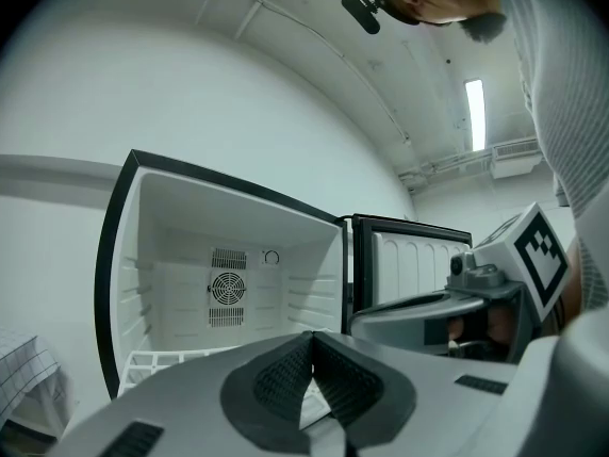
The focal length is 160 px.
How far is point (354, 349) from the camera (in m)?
0.07
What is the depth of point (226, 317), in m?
0.36
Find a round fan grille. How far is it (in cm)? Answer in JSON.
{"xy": [228, 289], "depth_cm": 37.2}
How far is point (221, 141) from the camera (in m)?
0.66
